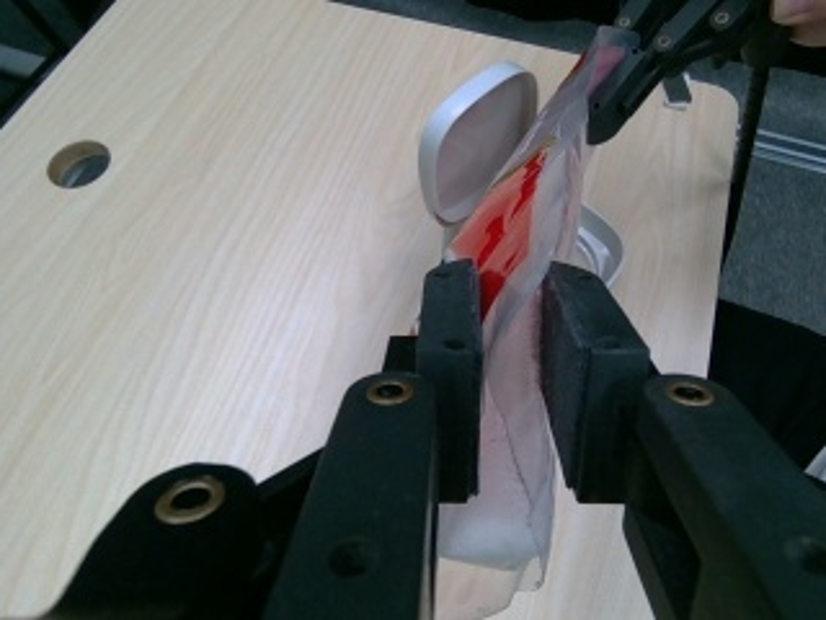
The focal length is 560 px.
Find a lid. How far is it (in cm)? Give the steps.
Position in the image: (481, 120)
Edges: (427, 200), (517, 65)
Apparent span = √((517 - 427)² + (200 - 65)²) = 162 px
Real span ≈ 7.5 cm
Distance = focal length · real span / apparent span = 560 · 7.5 / 162 = 25.9 cm
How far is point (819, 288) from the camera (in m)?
1.100
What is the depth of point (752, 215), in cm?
117.4
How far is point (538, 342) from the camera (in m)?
0.117
